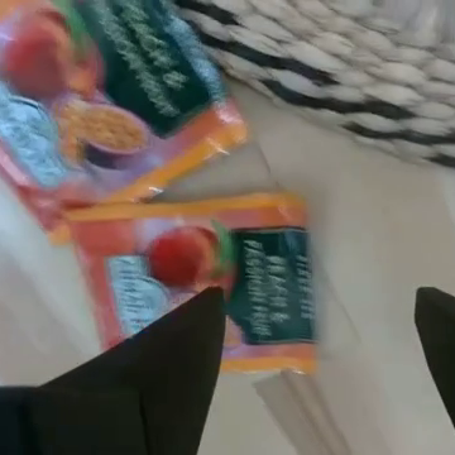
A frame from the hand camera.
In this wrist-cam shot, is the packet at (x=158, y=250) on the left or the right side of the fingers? Left.
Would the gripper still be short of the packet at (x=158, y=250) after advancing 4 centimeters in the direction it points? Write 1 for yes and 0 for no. 0
